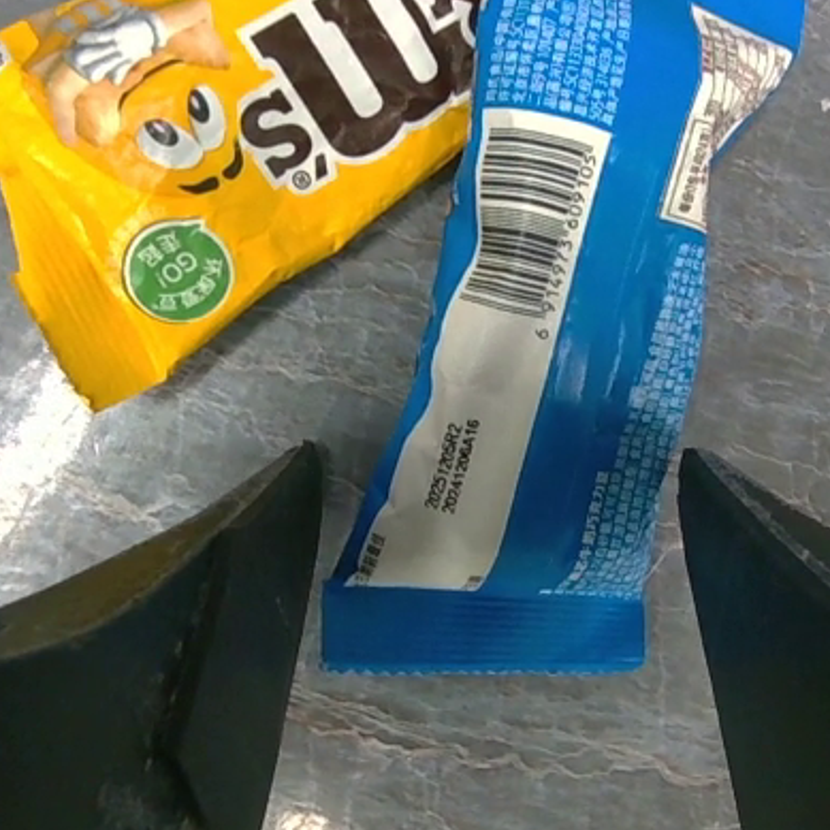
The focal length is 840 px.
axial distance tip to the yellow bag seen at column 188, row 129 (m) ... 0.030
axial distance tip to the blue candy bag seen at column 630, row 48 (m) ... 0.042
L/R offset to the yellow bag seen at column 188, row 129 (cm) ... left 4.8
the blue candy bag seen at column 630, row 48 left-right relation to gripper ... right
